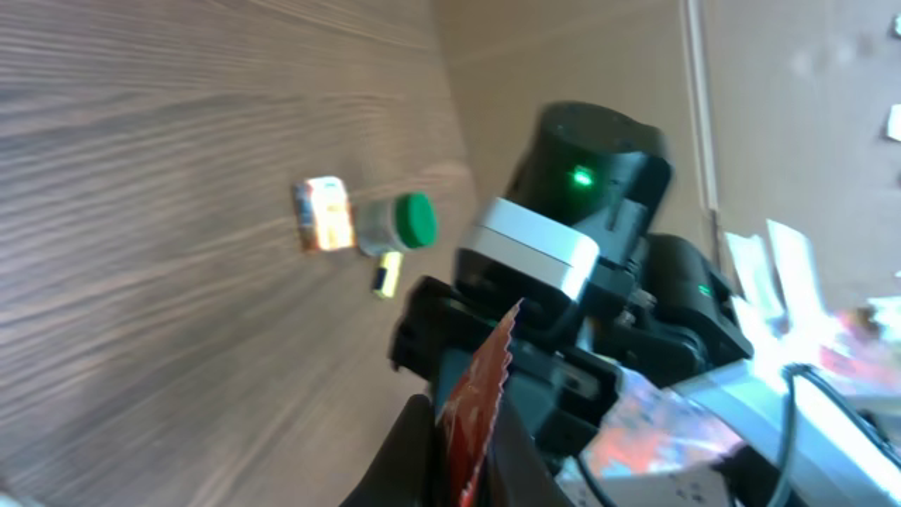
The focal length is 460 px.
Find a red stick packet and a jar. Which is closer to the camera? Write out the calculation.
Red stick packet: at (468, 416), depth ≈ 7.5 cm
Jar: at (396, 223), depth ≈ 51.3 cm
Depths: 7.5 < 51.3
Answer: red stick packet
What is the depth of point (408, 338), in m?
0.212
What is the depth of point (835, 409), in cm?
29.8
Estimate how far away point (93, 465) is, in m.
0.271
